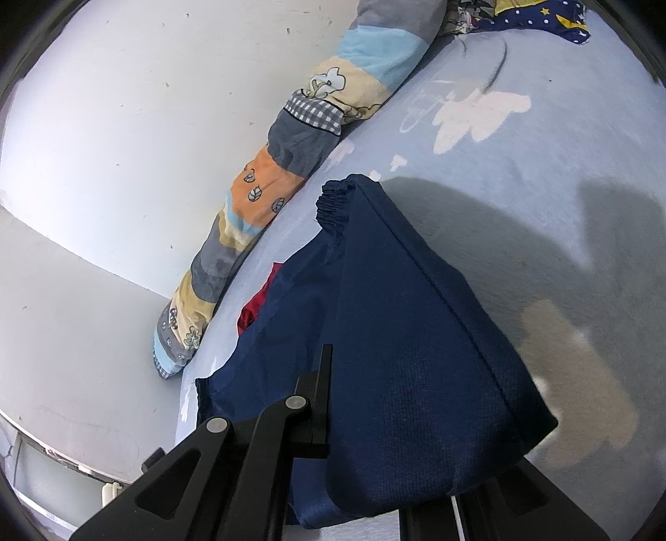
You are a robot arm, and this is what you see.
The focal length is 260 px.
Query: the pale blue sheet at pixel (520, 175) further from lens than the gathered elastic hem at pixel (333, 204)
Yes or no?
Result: no
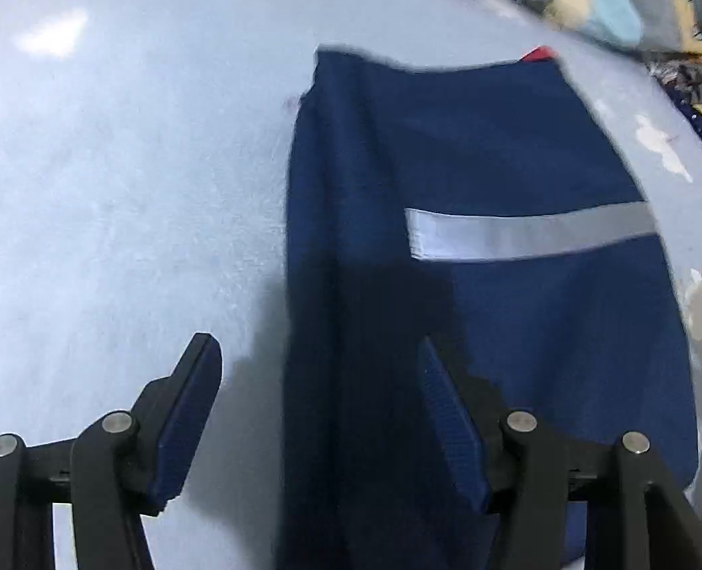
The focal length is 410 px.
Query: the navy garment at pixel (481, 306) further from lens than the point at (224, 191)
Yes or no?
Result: no
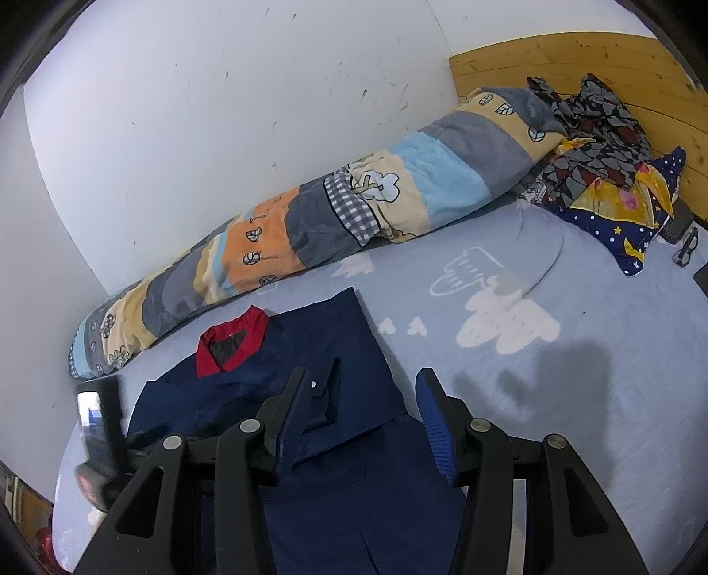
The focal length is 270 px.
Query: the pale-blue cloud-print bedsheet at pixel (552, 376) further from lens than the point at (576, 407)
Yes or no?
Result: yes
